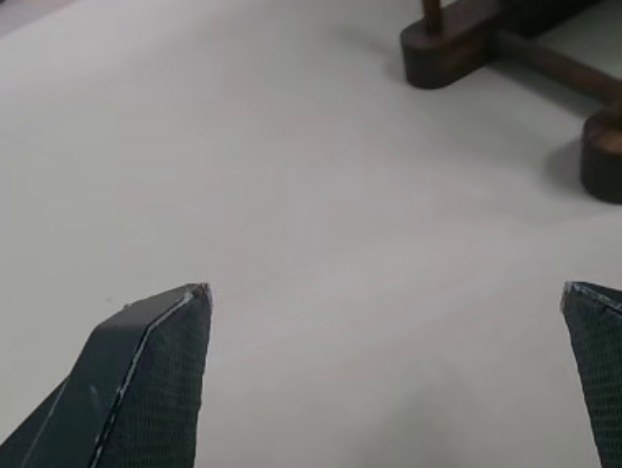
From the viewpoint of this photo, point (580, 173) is 194 mm away.
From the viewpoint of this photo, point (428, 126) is 236 mm away.
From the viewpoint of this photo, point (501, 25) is 253 mm away.
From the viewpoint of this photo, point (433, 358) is 154 mm away.
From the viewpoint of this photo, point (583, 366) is 97 mm away.
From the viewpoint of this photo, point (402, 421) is 141 mm away.
